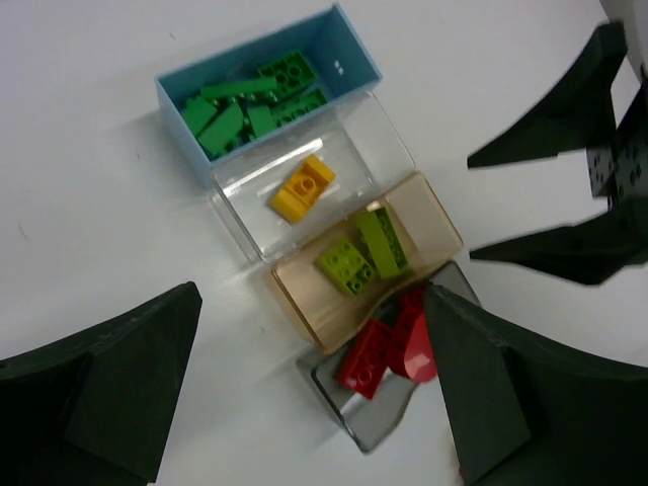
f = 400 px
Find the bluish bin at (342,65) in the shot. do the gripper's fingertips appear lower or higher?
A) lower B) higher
A) lower

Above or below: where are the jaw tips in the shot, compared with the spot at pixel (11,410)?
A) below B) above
B) above

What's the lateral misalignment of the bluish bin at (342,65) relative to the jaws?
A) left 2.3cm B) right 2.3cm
B) right 2.3cm

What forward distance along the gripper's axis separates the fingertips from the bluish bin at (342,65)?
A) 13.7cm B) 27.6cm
B) 27.6cm

